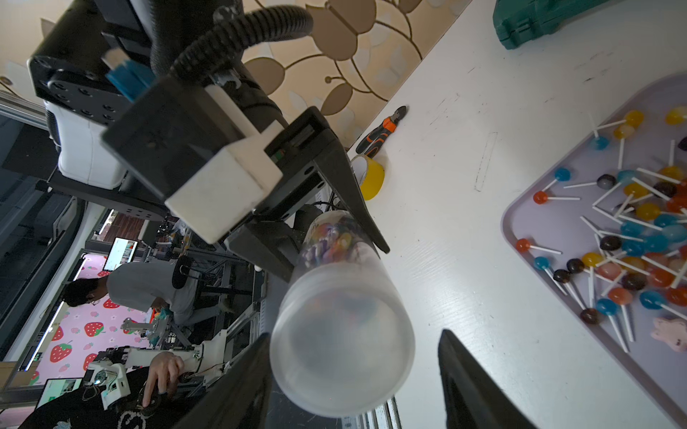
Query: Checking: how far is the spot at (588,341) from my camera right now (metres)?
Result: 0.231 metres
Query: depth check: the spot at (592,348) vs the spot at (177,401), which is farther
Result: The spot at (177,401)
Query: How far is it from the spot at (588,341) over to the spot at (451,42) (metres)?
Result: 0.499 metres
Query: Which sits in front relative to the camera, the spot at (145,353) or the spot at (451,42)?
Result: The spot at (451,42)
